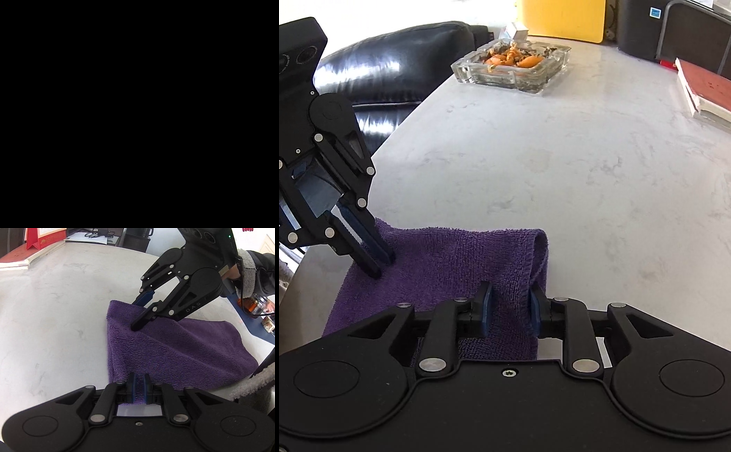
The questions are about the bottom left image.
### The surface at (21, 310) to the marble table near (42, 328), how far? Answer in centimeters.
7.4

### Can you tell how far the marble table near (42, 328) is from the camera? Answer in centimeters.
18.3

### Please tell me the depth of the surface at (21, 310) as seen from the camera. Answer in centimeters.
18.9

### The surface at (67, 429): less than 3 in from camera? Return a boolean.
true

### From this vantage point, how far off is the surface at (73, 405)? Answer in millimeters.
65

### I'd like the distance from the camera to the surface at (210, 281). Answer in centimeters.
14.5

